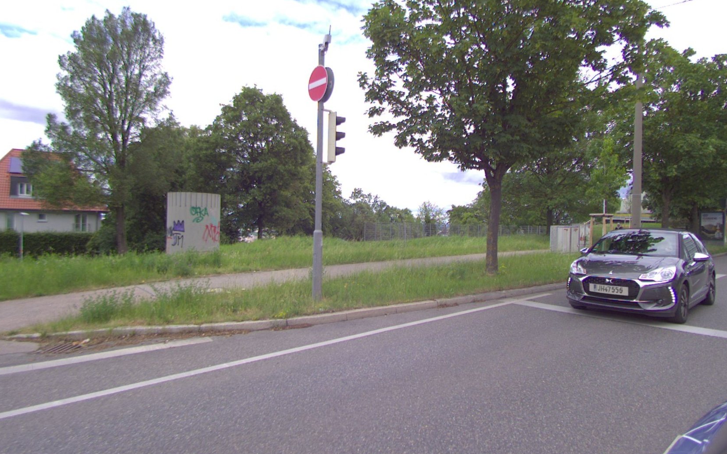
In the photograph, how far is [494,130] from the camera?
12.1 meters

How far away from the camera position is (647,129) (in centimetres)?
2034

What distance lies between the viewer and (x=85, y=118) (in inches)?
1202

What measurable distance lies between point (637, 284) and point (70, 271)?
10.7m

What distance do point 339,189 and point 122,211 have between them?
28572mm

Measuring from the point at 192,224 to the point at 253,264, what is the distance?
524cm

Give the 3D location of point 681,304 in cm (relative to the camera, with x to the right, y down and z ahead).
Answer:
(481, 113, 675)

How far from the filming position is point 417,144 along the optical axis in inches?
418

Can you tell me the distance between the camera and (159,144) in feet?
139

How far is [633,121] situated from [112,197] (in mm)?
33544

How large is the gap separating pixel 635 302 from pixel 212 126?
35458 millimetres

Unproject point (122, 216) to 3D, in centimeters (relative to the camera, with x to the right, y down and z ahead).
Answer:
(-2394, -103, 4219)

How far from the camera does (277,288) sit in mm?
7337

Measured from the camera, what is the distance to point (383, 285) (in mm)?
8240

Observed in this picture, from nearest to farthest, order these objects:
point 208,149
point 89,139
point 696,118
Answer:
point 696,118 → point 89,139 → point 208,149

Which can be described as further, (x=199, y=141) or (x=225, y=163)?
(x=225, y=163)

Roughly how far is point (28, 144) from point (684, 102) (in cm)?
4406

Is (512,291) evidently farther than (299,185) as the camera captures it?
No

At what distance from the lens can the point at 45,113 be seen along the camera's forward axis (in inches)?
1288

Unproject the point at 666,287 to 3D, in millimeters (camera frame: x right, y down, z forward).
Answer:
(4605, 887, 6785)

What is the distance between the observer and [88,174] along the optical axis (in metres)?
30.4

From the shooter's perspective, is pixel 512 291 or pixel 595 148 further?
pixel 595 148

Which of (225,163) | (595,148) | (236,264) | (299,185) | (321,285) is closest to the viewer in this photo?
(321,285)
